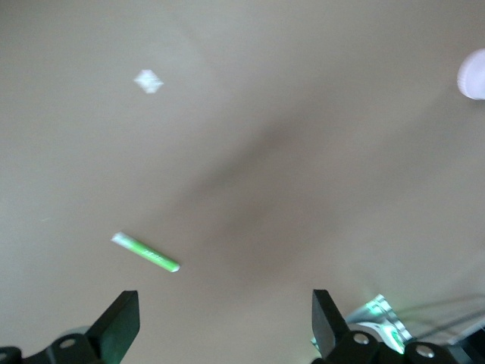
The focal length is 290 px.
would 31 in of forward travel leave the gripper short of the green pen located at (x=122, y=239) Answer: No
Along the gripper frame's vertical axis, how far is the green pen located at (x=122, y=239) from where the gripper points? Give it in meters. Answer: down 0.070
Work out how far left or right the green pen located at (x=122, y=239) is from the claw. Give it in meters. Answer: left 0.216
